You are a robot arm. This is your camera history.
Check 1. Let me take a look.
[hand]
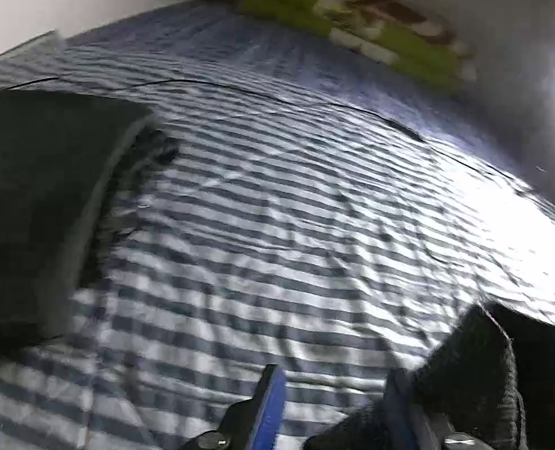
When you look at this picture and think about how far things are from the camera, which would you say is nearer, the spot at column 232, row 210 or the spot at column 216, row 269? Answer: It's the spot at column 216, row 269.
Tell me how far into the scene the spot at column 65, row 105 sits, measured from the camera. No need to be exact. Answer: Depth: 27 centimeters.
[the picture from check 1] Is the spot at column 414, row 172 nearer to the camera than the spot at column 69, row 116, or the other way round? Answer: the spot at column 69, row 116
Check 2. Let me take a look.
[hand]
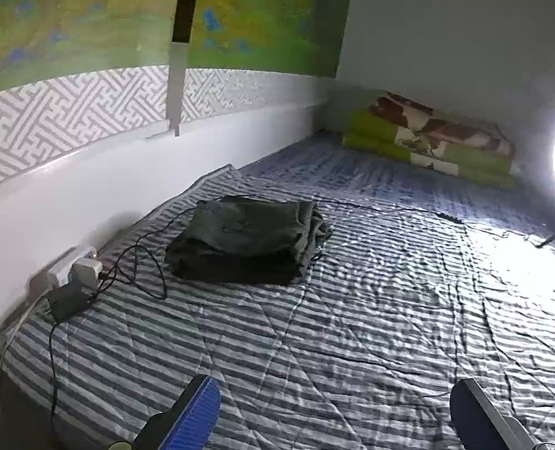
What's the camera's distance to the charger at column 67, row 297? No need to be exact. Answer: Its depth is about 50 centimeters.
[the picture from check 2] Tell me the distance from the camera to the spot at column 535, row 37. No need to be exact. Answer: Roughly 133 centimeters.
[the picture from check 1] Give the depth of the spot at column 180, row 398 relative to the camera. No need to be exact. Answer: The spot at column 180, row 398 sits about 18 centimeters away.
